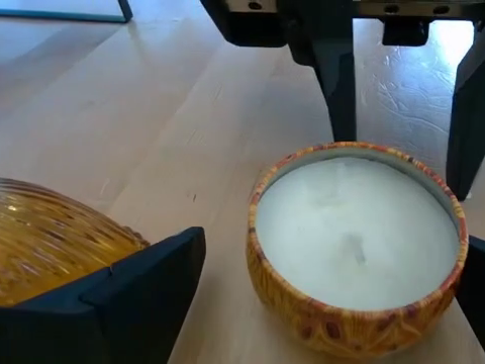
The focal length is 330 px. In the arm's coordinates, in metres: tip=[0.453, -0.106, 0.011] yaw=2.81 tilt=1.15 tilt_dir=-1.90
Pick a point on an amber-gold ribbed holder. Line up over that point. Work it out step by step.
Amber-gold ribbed holder: at (25, 243)
Spot straight below the gripper: (321, 242)
Gap right in the image ≈ -0.076 m
Gap up in the image ≈ -0.018 m
Image right, in the arm's axes = (cos(yaw), sin(yaw)) = (cos(2.81), sin(2.81)) = (-0.946, 0.326)
Image up, in the arm's axes = (-sin(yaw), cos(yaw)) = (-0.326, -0.946)
Move = gap right × image right + gap up × image up = -0.076 × (-0.946, 0.326) + (-0.018) × (-0.326, -0.946) = (0.078, -0.008) m
Target = tip + move = (0.453, -0.106) + (0.078, -0.008) = (0.531, -0.114) m
Distance to move = √(0.078² + (-0.008)²) = 0.078 m
Lined up already (within 0.02 m)? 0.078 ≥ 0.02, so no
